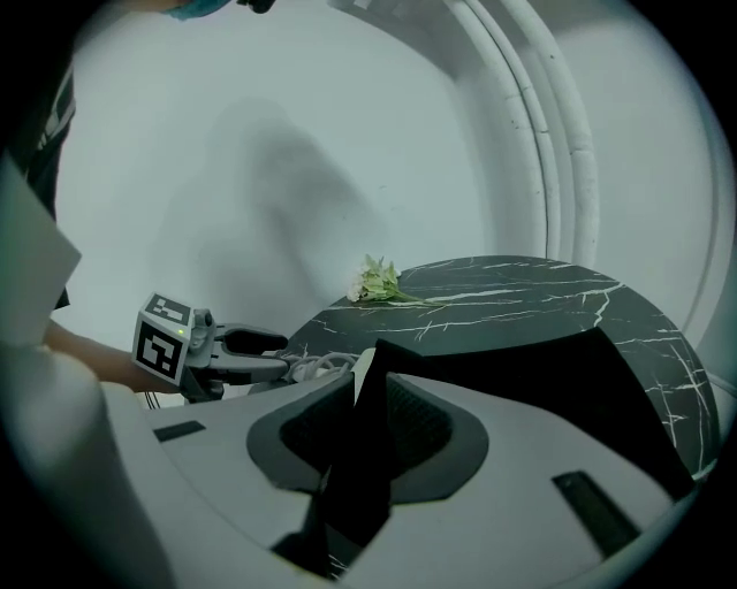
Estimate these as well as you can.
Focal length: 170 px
Distance from camera: which is greater, pixel (410, 264) or pixel (430, 289)?

Pixel (410, 264).

Between pixel (430, 289) and pixel (498, 260), how far is it? A rough figure will do.

~240 millimeters.

From the camera's viewpoint, is pixel (475, 247) closer in than pixel (433, 265)?

No.

Report the depth value at pixel (498, 260). A rough figure will do.

~435 millimeters.

Compute the depth of pixel (267, 151) in camera coordinates. A rough figure will do.

~349 millimeters.

